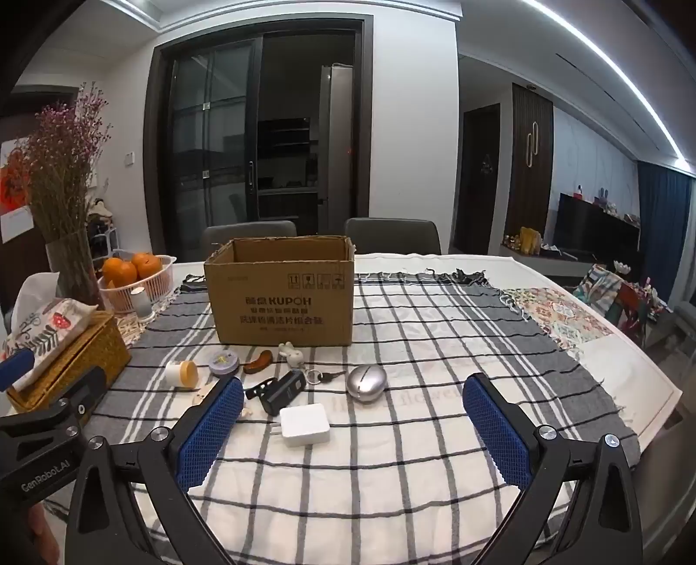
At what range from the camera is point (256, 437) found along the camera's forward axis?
27.6cm

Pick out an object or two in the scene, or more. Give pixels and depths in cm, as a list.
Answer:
- black key fob (285, 390): 32.0 cm
- white charger (305, 425): 27.4 cm

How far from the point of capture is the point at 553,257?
236.1 centimetres

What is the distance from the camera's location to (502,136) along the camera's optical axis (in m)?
2.31

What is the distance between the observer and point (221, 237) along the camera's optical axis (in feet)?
2.80

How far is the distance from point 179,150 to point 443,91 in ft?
6.03

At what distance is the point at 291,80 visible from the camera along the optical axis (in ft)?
8.76

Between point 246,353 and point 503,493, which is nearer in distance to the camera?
point 503,493

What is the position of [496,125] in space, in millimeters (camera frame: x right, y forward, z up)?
(1732, 2369, 2090)

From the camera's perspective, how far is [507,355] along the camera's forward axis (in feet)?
1.36

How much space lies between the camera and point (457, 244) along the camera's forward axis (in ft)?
12.48

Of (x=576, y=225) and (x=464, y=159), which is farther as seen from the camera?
(x=464, y=159)

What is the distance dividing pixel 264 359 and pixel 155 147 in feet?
6.28

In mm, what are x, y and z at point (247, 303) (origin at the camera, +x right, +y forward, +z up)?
(-161, 390, -6)

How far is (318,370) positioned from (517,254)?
2709mm

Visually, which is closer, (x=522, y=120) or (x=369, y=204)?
(x=369, y=204)

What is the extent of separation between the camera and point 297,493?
215 mm

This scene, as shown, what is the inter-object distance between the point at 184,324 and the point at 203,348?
11.2 cm
